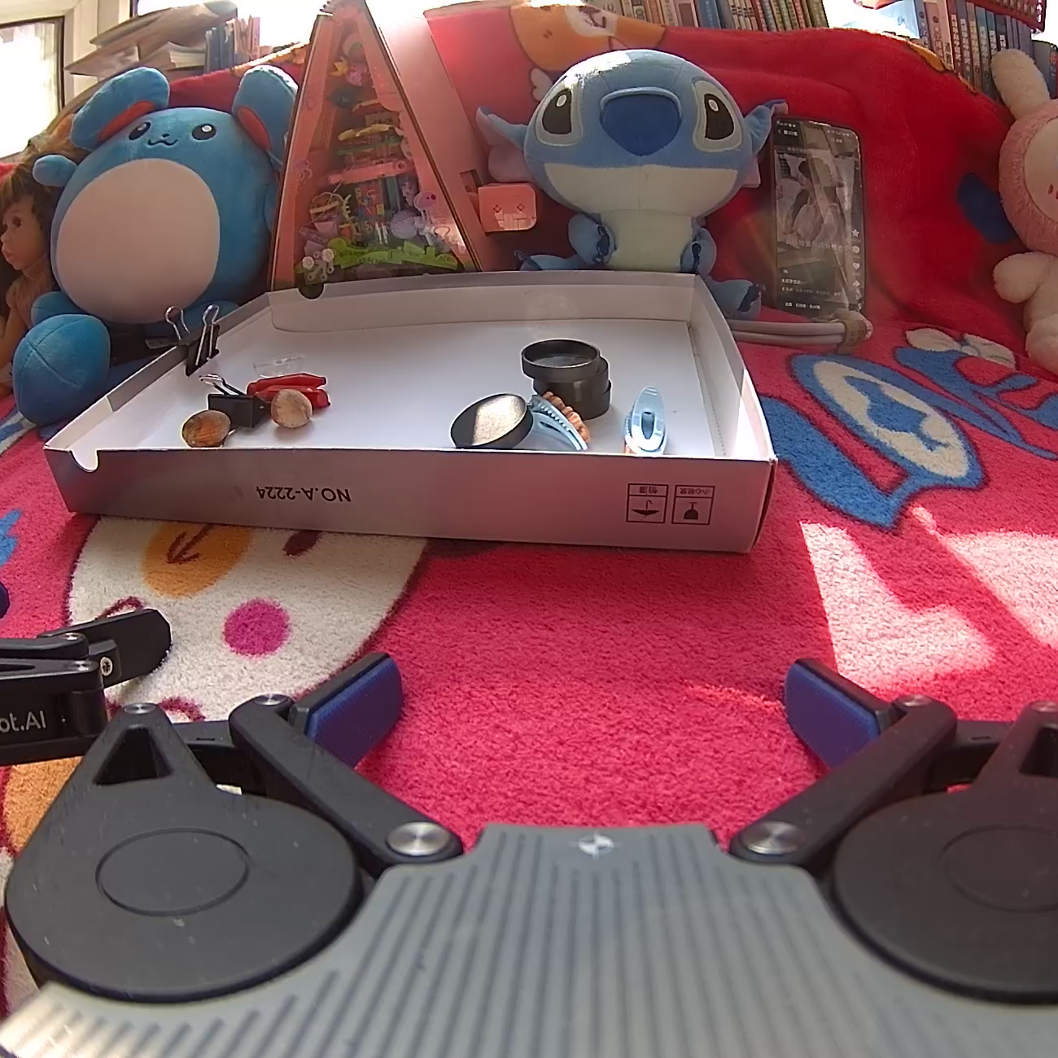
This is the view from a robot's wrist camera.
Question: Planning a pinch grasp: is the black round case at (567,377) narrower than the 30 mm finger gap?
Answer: no

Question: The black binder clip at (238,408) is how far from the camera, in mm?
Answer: 252 mm

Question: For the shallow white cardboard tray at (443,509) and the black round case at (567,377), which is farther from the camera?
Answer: the black round case

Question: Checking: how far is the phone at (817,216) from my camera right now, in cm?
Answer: 39.7 cm

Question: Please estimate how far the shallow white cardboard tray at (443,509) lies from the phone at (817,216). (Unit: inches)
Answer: 14.7 in

